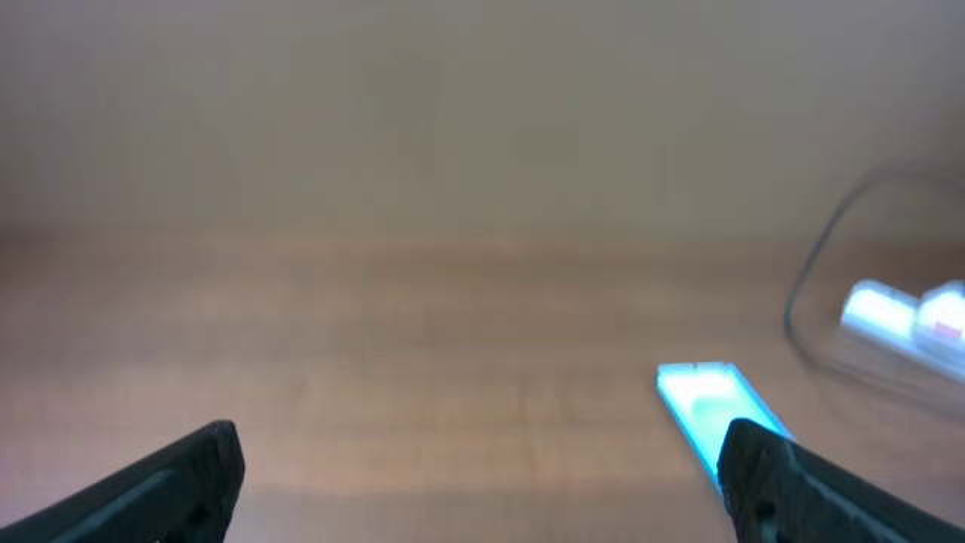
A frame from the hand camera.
Report the distance the phone lies ahead of the fingertips along the gripper's heading. I need it in cm. Tell me briefly. -> Still 23.3 centimeters.
In which lateral direction, left or right, does the phone sit relative to the gripper? Answer in a sentence. -> I'm going with right.
